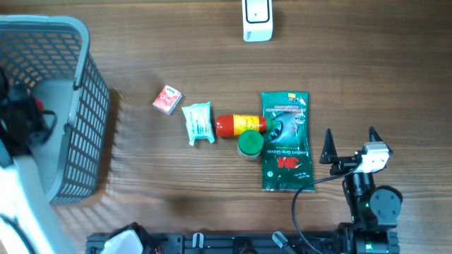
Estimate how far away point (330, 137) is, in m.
0.72
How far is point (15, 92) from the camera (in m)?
0.53
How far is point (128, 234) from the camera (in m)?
0.66
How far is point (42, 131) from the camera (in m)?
0.55
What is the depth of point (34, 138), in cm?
54.7
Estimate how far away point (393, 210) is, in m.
0.58
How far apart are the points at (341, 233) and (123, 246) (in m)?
0.45
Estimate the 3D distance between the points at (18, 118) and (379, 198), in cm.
58.9
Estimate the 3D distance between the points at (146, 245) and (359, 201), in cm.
46.0
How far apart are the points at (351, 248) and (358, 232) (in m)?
0.04
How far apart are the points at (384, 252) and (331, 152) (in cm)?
21.5
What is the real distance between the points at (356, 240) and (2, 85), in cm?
65.5
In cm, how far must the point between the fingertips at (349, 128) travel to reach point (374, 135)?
5.5
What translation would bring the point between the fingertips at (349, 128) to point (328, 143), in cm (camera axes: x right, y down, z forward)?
-5.8, 3.2, -3.6
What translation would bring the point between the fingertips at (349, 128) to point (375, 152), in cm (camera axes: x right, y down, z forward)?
5.9, 5.3, -0.2
